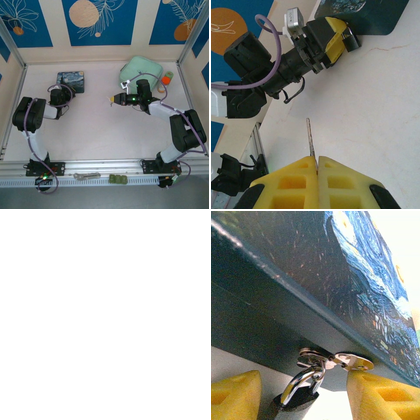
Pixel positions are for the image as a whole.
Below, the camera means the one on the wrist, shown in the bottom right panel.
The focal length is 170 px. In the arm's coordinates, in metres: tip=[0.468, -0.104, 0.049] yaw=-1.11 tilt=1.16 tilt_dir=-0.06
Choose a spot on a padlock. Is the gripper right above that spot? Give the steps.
Padlock: pixel (297, 399)
Going straight down, the gripper lands at: (303, 378)
Error right in the picture: about 0.000 m
Error up in the picture: about -0.010 m
Picture right, in the arm's axes = (cos(yaw), sin(yaw)) = (cos(-1.11), sin(-1.11)) = (0.445, -0.896)
Picture up, in the arm's axes = (-sin(yaw), cos(yaw)) = (0.896, 0.445)
Move = error right * picture right + error up * picture up = 0.000 * (0.445, -0.896) + (-0.010) * (0.896, 0.445) = (-0.009, -0.004) m
Goal = tip + move = (0.468, -0.104) + (-0.009, -0.004) = (0.459, -0.108) m
Length of the move = sqrt((-0.009)^2 + (-0.004)^2) = 0.010 m
Lined up (within 0.02 m)? 0.010 < 0.02, so yes
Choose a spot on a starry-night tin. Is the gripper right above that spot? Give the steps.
Starry-night tin: pixel (344, 285)
Going straight down, the gripper lands at: (303, 378)
Error right in the picture: about -0.018 m (measured in the arm's xy plane; from this camera angle, the point appears right of the landing spot)
Error up in the picture: about 0.033 m
Picture right, in the arm's axes = (cos(yaw), sin(yaw)) = (cos(-1.11), sin(-1.11)) = (0.445, -0.896)
Picture up, in the arm's axes = (-sin(yaw), cos(yaw)) = (0.896, 0.445)
Move = error right * picture right + error up * picture up = -0.018 * (0.445, -0.896) + 0.033 * (0.896, 0.445) = (0.022, 0.031) m
Goal = tip + move = (0.468, -0.104) + (0.022, 0.031) = (0.490, -0.073) m
Length of the move = sqrt(0.022^2 + 0.031^2) = 0.038 m
Lined up (within 0.02 m)? 0.038 >= 0.02, so no
